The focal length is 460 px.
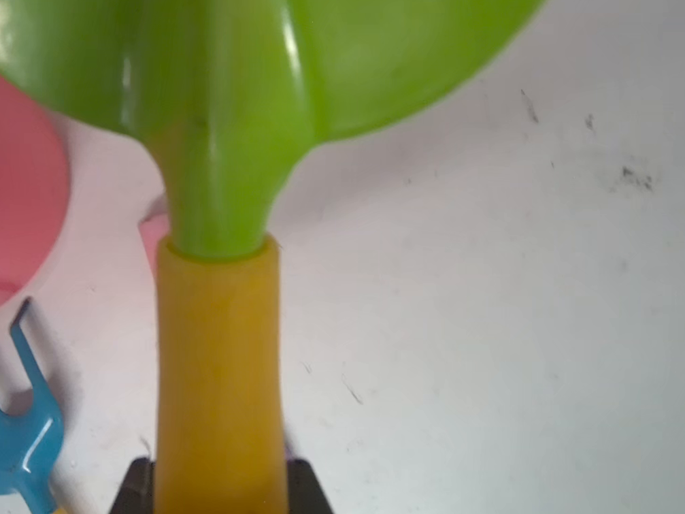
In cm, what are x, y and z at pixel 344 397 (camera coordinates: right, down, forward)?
(-0.2, 7.4, 27.4)

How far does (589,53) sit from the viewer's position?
31.2 centimetres

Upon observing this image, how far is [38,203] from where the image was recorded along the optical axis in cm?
22.7

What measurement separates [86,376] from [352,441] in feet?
0.527

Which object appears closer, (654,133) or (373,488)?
(373,488)

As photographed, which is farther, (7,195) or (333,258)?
(333,258)

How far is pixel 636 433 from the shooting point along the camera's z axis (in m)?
0.290

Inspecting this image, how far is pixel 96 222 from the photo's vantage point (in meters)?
0.267

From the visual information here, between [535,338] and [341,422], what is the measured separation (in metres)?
0.114

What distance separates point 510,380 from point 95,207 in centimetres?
26.2

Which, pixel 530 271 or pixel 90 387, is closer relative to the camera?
pixel 90 387

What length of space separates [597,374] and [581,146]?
12.0 cm

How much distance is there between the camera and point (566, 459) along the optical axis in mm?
284

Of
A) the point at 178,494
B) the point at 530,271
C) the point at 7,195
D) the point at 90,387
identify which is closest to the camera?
the point at 178,494

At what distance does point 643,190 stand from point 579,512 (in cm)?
16.6

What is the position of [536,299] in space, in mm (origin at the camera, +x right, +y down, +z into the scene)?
(102, 21, 292)

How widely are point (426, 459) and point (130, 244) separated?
0.674ft

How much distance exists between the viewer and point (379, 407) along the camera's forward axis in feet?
0.905

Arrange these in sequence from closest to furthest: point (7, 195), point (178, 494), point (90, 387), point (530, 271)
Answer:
1. point (178, 494)
2. point (7, 195)
3. point (90, 387)
4. point (530, 271)

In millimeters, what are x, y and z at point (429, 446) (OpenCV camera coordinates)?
(43, 95, 277)

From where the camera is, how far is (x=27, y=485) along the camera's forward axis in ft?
0.750

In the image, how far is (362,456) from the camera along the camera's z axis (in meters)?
0.272

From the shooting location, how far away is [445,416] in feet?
0.917
